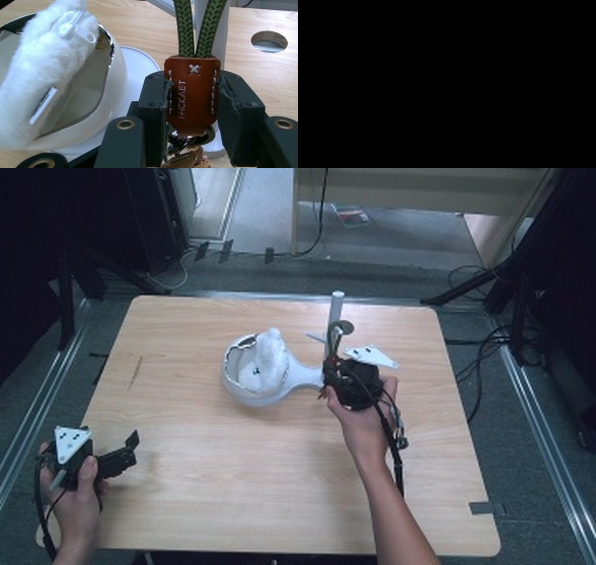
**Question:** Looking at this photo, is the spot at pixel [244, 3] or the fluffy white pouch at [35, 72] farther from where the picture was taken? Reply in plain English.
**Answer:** Of the spot at pixel [244, 3] and the fluffy white pouch at [35, 72], the one farther from the camera is the spot at pixel [244, 3].

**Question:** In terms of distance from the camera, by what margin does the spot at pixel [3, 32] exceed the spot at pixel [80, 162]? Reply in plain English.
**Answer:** The distance from the camera to the spot at pixel [3, 32] minus the distance to the spot at pixel [80, 162] comes out to 14.4 centimetres.

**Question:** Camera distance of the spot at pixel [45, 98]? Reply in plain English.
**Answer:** The depth of the spot at pixel [45, 98] is 13.9 centimetres.

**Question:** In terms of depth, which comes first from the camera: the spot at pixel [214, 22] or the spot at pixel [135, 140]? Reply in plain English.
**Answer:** Comparing the spot at pixel [214, 22] with the spot at pixel [135, 140], the nearer to the camera is the spot at pixel [135, 140].

